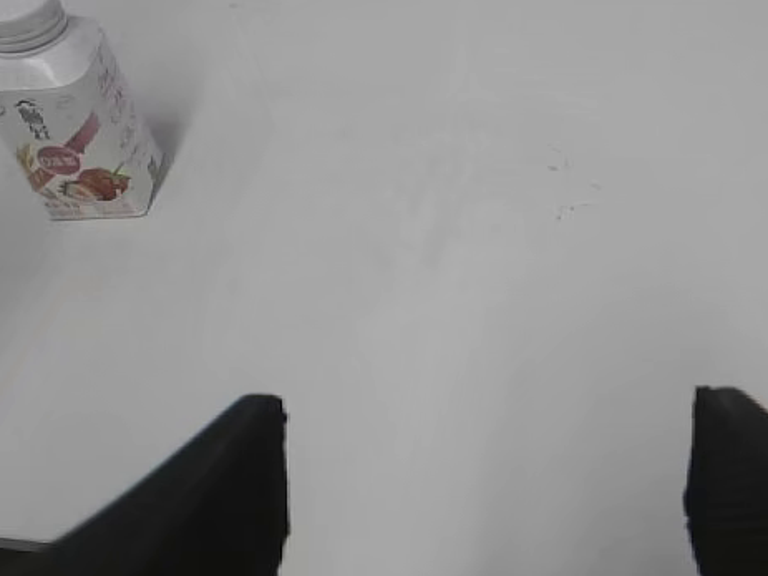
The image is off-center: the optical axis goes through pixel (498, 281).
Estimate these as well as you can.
Taking the camera as the origin, where is the bottle? Express it as x, y, z in inches along x forward, y right, z up.
Answer: (14.4, -7.9, 3.4)
